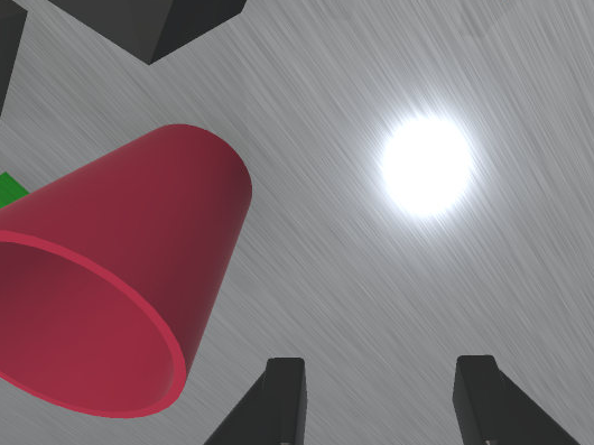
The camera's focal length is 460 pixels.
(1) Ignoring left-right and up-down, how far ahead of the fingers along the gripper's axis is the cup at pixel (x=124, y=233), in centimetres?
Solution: 2.8 centimetres
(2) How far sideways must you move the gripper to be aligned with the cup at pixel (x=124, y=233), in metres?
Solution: left: 0.057 metres
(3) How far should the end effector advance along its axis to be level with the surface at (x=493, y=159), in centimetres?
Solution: 7.8 centimetres
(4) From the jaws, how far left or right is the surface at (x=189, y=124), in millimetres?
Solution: left: 61 millimetres
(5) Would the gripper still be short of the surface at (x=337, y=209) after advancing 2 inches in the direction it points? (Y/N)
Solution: Y
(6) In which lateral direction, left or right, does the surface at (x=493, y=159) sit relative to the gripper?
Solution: right
